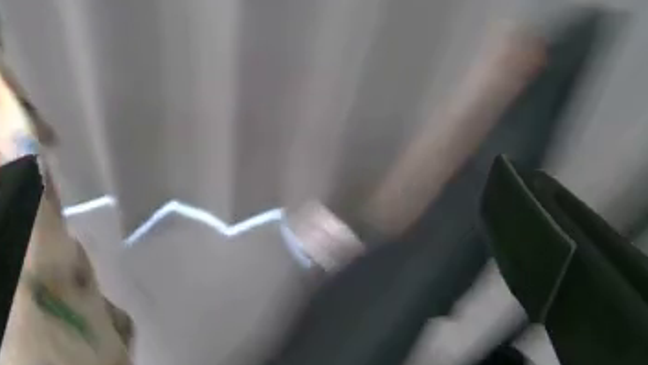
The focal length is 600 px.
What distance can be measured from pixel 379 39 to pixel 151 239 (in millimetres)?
696

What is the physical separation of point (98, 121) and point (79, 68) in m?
0.129

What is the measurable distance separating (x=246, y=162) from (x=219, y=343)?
379 mm

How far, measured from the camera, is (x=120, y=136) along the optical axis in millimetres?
1099

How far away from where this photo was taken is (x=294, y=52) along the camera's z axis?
3.124 feet

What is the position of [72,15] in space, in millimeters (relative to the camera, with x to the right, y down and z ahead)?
(-397, -266, 885)

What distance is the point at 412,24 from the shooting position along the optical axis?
3.003 feet

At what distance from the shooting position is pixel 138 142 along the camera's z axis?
1119 mm

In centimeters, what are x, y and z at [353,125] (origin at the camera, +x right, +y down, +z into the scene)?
(4.6, -10.1, 107.6)

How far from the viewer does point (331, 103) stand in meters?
1.036

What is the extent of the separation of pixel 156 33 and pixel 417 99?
44.3 centimetres

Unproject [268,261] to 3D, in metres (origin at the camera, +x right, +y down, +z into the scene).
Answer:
(-0.128, 0.178, 1.327)

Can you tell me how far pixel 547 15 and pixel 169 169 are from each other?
73.3cm

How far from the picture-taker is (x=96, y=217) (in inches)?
51.48

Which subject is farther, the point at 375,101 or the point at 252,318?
the point at 252,318

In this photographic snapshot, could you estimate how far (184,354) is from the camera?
1.169 m

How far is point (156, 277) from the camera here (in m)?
1.255

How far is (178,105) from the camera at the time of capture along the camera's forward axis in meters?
1.048

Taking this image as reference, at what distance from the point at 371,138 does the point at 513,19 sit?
0.306 meters
